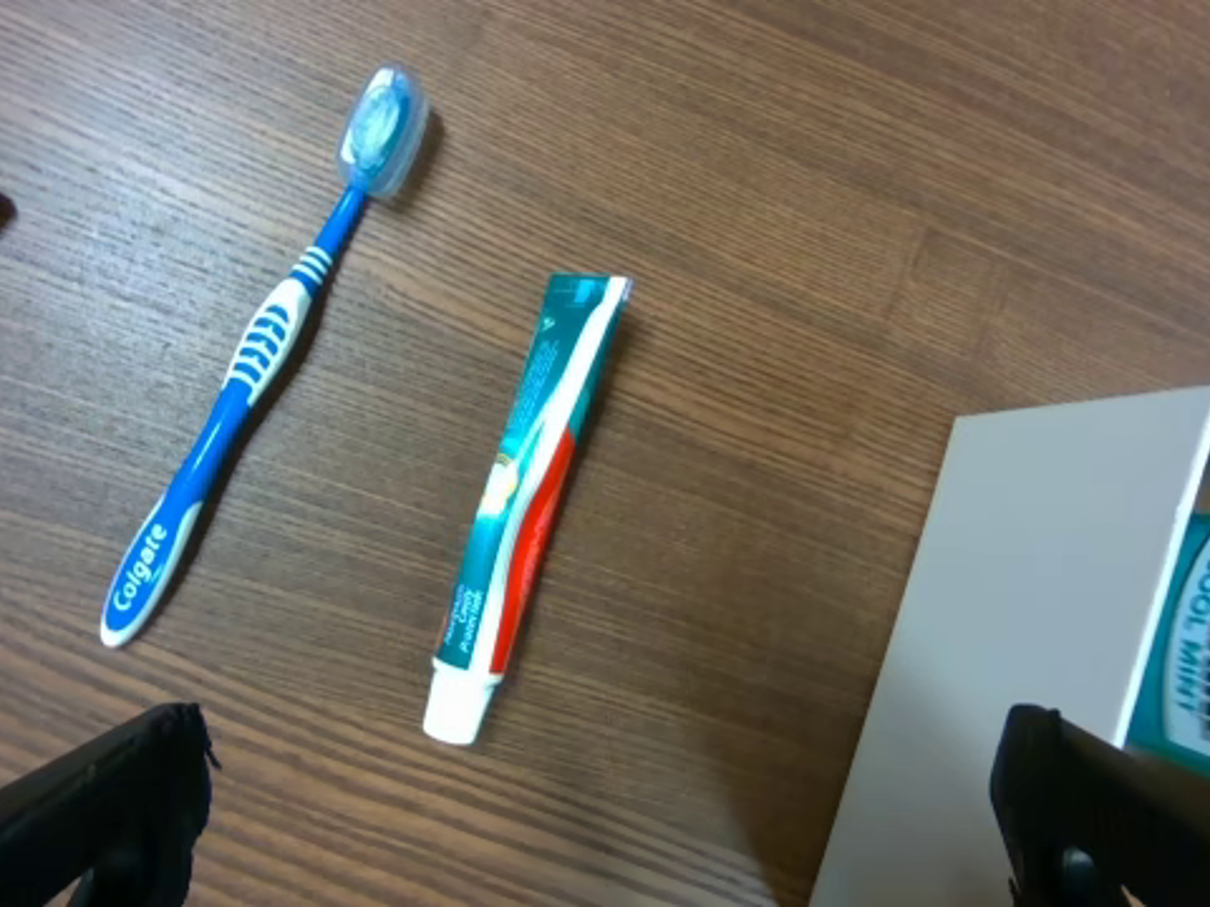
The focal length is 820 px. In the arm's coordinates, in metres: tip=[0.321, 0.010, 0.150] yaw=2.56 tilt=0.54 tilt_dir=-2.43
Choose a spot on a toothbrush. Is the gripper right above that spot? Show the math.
Toothbrush: pixel (384, 134)
Going straight down, the gripper lands at: (523, 599)
Gap right in the image ≈ -0.041 m
Gap up in the image ≈ 0.132 m
Image right, in the arm's axes = (cos(yaw), sin(yaw)) = (cos(2.56), sin(2.56)) = (-0.836, 0.549)
Image up, in the arm's axes = (-sin(yaw), cos(yaw)) = (-0.549, -0.836)
Move = gap right × image right + gap up × image up = -0.041 × (-0.836, 0.549) + 0.132 × (-0.549, -0.836) = (-0.038, -0.133) m
Target = tip + move = (0.321, 0.010) + (-0.038, -0.133) = (0.283, -0.123) m
Length of the move = √((-0.038)² + (-0.133)²) = 0.138 m
Lined up (within 0.02 m)? 0.138 ≥ 0.02, so no
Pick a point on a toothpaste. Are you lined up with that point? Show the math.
Toothpaste: pixel (586, 298)
Going straight down, the gripper lands at: (523, 599)
Gap right in the image ≈ 0.018 m
Gap up in the image ≈ 0.089 m
Image right, in the arm's axes = (cos(yaw), sin(yaw)) = (cos(2.56), sin(2.56)) = (-0.836, 0.549)
Image up, in the arm's axes = (-sin(yaw), cos(yaw)) = (-0.549, -0.836)
Move = gap right × image right + gap up × image up = 0.018 × (-0.836, 0.549) + 0.089 × (-0.549, -0.836) = (-0.064, -0.065) m
Target = tip + move = (0.321, 0.010) + (-0.064, -0.065) = (0.257, -0.055) m
Length of the move = √((-0.064)² + (-0.065)²) = 0.091 m
Lined up (within 0.02 m)? 0.091 ≥ 0.02, so no
